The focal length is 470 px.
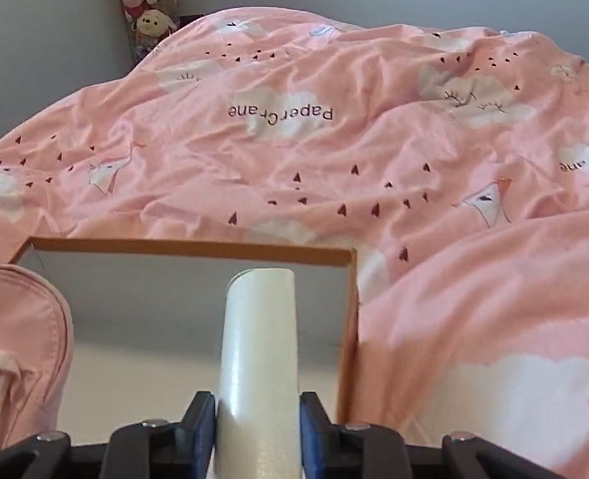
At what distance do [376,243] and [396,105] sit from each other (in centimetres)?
36.2

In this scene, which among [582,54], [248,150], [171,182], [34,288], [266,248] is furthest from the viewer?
[582,54]

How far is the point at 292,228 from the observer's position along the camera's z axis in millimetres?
507

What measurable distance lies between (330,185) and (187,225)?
0.622 ft

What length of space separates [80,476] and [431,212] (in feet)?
1.683

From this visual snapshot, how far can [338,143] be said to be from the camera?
0.696 meters

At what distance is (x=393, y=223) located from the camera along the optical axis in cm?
51.3

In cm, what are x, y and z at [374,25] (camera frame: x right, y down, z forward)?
(36.2, -94.9, 196.6)

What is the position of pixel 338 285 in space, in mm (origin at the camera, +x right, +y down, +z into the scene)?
(35, 36, 376)

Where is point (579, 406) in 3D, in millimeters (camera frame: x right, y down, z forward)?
(175, 95, 241)

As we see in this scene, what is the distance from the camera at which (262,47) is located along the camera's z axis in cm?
110.2

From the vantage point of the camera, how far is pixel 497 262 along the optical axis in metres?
0.436

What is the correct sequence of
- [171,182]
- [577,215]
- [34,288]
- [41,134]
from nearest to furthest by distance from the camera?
[34,288]
[577,215]
[171,182]
[41,134]

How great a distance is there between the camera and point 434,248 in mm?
489

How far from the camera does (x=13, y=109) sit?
1661mm

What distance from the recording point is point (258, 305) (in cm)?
16.8

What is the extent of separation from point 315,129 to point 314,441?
0.659 m

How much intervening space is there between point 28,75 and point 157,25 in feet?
2.314

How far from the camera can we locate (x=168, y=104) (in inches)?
32.12

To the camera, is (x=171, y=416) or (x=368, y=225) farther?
(x=368, y=225)

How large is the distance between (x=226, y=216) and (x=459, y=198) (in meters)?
0.289

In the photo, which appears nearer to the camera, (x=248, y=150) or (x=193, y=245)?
(x=193, y=245)

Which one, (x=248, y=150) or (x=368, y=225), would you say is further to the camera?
(x=248, y=150)
